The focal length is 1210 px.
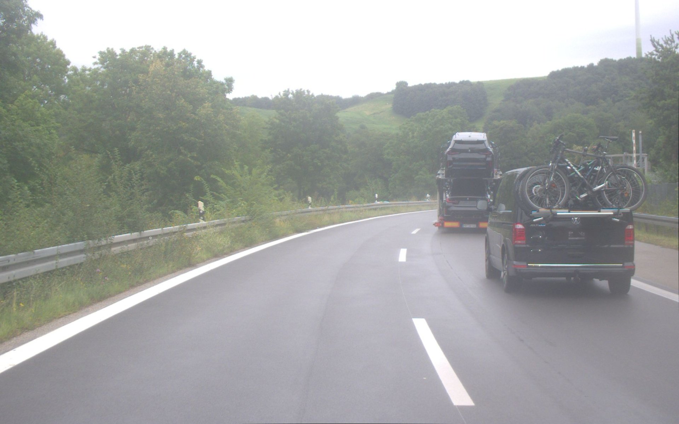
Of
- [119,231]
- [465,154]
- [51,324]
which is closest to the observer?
[51,324]

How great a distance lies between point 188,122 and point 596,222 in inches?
1559

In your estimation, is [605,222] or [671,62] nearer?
[605,222]

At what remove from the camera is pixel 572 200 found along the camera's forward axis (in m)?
16.3

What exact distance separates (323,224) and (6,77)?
43.3ft

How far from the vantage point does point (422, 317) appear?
14.1 m

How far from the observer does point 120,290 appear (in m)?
17.0

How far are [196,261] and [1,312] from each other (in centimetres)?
1174

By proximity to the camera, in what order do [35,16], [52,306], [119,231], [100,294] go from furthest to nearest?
1. [35,16]
2. [119,231]
3. [100,294]
4. [52,306]

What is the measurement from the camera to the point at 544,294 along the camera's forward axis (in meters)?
16.7

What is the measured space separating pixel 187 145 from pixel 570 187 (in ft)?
134

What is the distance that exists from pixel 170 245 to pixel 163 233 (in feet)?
2.82

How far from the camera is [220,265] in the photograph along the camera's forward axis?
22979 millimetres

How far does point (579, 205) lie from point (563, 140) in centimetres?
92

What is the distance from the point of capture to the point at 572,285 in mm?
16405

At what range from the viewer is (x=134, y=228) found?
21751mm

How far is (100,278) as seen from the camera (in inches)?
659

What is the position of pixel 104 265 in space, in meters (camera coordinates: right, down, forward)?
(-3.26, 0.80, 16.96)

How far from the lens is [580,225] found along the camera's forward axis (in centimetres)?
1661

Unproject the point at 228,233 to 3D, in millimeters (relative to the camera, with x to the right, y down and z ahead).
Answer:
(-2469, 568, 27454)

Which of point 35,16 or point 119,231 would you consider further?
point 35,16

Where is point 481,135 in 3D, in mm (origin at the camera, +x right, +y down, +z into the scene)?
(5172, -2594, 43605)

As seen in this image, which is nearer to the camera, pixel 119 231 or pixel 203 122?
pixel 119 231
